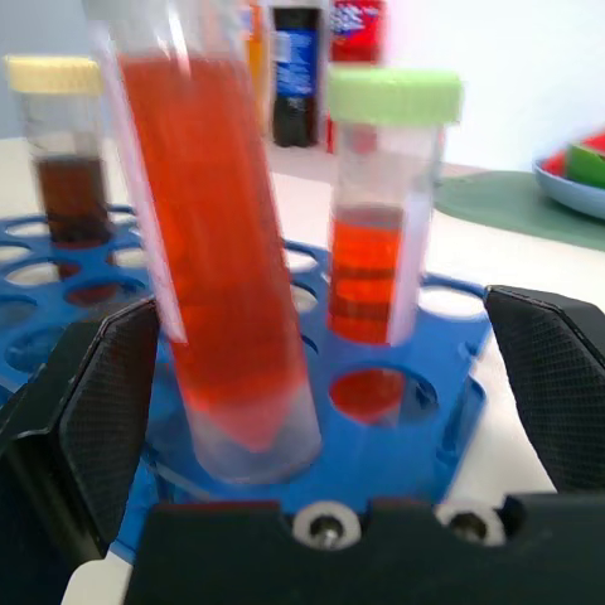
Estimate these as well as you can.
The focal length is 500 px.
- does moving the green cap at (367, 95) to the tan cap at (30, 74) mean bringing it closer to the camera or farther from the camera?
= farther
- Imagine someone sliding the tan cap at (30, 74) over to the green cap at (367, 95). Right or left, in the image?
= right
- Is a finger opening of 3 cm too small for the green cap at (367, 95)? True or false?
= False
